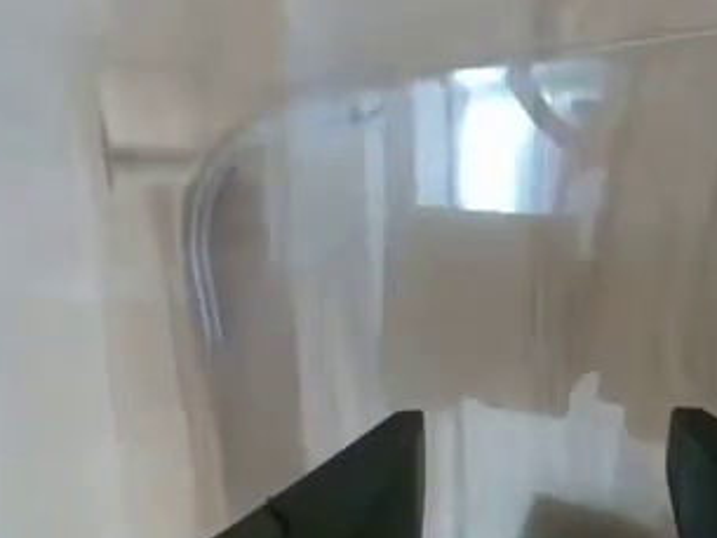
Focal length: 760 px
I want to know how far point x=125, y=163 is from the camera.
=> 15.4 cm
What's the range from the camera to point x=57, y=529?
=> 17.9 cm
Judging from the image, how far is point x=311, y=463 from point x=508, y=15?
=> 9.0 cm
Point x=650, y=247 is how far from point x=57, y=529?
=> 14.3 cm
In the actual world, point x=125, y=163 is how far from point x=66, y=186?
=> 1.5 cm
